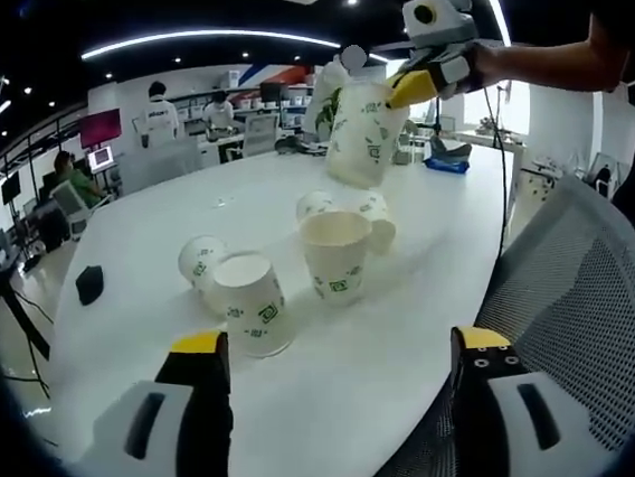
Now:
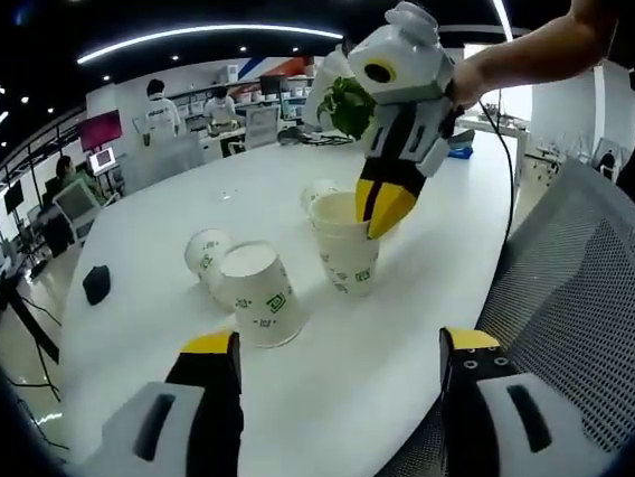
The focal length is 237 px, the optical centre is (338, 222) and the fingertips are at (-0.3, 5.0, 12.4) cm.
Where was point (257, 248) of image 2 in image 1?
[251, 258]
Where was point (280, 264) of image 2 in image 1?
[273, 275]
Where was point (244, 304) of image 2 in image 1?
[236, 313]
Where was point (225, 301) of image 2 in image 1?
[217, 309]
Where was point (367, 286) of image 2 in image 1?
[358, 296]
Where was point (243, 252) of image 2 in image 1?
[237, 262]
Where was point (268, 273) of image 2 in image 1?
[261, 284]
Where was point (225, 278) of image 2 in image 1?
[218, 286]
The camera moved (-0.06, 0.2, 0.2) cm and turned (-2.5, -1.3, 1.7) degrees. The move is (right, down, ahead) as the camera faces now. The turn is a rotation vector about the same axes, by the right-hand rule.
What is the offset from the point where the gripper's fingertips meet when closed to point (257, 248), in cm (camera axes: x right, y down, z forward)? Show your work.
In image 1: (251, 258)
Lens distortion: small
Without the rotation = (251, 258) rotated by (2.5, 1.3, -1.7) degrees = (258, 250)
Disparity in y = 250 - 248 = 2 px, too small to triangulate
Estimated depth ≈ 20.2 cm
Right of the camera ≈ -7.2 cm
Down from the camera ≈ 2.3 cm
From the fingertips = (right, down, depth) - fingertips = (-7.2, 2.3, 20.2) - (-0.3, 5.0, 12.4) = (-6.9, -2.7, 7.8) cm
Is that point where the fingertips would close? no
